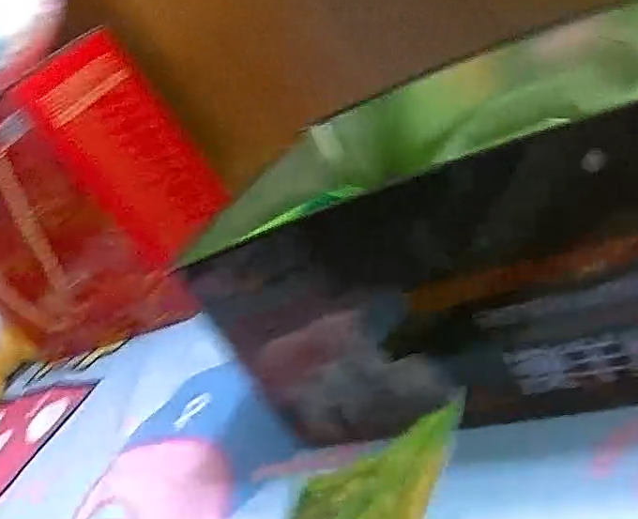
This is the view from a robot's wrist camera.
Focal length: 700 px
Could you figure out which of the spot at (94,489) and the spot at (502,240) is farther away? spot at (94,489)
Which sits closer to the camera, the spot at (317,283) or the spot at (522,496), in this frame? spot at (522,496)
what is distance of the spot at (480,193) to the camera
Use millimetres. 168
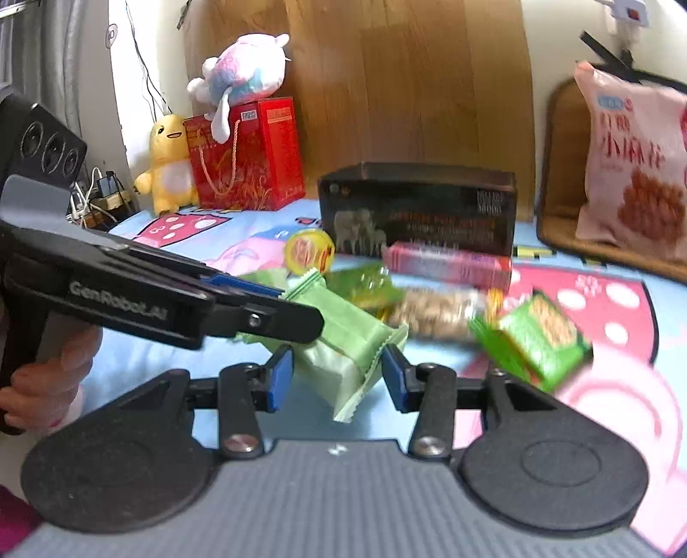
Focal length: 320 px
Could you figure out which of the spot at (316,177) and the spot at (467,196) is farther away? spot at (316,177)
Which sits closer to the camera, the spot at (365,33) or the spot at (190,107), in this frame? spot at (365,33)
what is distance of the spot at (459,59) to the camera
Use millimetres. 357
